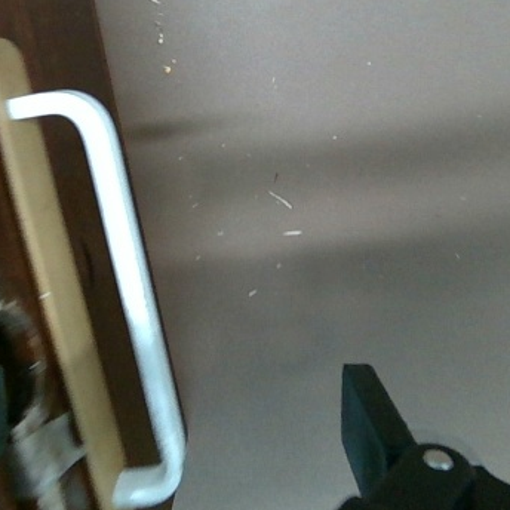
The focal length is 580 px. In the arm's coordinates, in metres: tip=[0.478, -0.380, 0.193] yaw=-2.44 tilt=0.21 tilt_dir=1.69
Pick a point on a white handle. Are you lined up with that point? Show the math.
White handle: at (143, 487)
Where the gripper would land: (229, 189)
Error right in the image ≈ -0.021 m
Error up in the image ≈ -0.074 m
Image right, in the arm's axes = (cos(yaw), sin(yaw)) = (cos(-2.44), sin(-2.44)) = (-0.764, -0.645)
Image up, in the arm's axes = (-sin(yaw), cos(yaw)) = (0.645, -0.764)
Move = error right × image right + error up × image up = -0.021 × (-0.764, -0.645) + (-0.074) × (0.645, -0.764) = (-0.032, 0.070) m
Target = tip + move = (0.478, -0.380) + (-0.032, 0.070) = (0.446, -0.310) m
Distance to move = √((-0.032)² + 0.070²) = 0.077 m
Lined up (within 0.02 m)? 0.077 ≥ 0.02, so no
